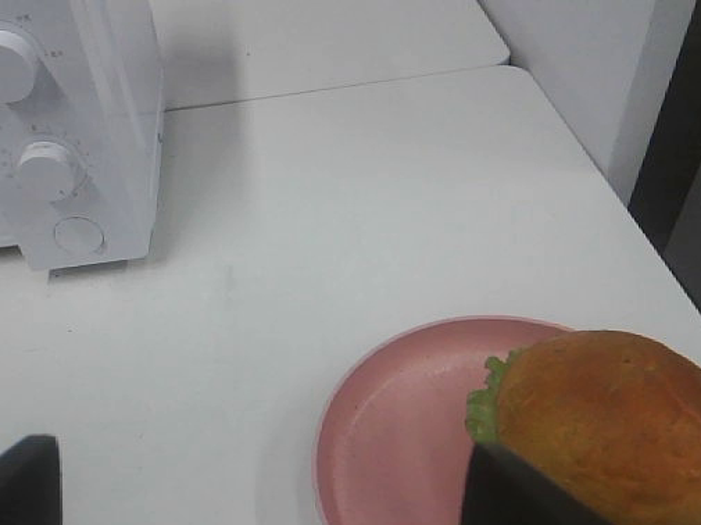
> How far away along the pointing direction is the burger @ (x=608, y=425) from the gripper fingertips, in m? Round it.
0.13 m
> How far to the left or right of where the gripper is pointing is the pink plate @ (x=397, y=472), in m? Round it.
right 0.08 m
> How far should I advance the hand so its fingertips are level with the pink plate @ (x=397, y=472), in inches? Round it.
9 in
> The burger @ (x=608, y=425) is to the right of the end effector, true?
yes
